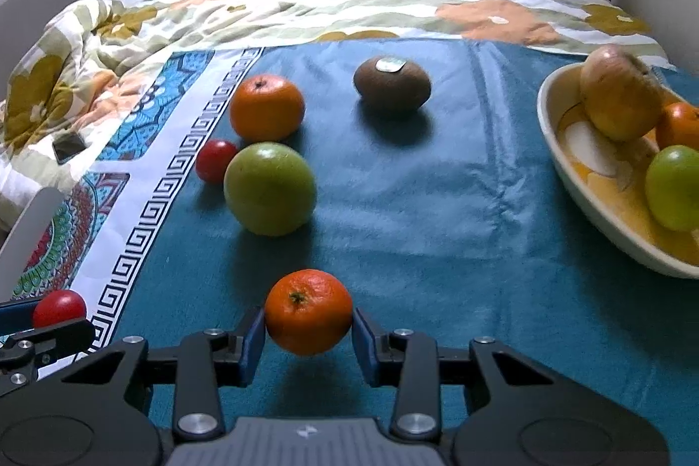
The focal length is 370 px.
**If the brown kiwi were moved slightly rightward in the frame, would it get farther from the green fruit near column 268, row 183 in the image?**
yes

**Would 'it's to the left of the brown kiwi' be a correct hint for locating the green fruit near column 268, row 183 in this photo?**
yes

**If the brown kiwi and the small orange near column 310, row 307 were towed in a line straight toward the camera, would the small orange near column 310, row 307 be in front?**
yes

